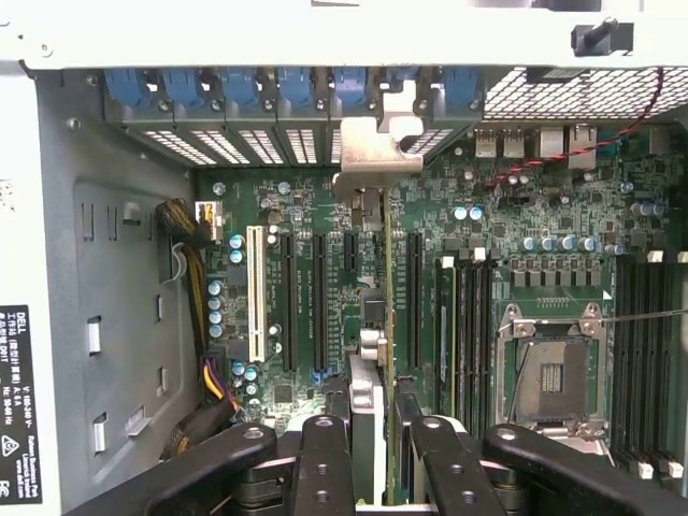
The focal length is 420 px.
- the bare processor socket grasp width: 0.04 metres
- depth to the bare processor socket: 0.28 metres
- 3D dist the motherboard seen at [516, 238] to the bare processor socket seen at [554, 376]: 0.10 metres
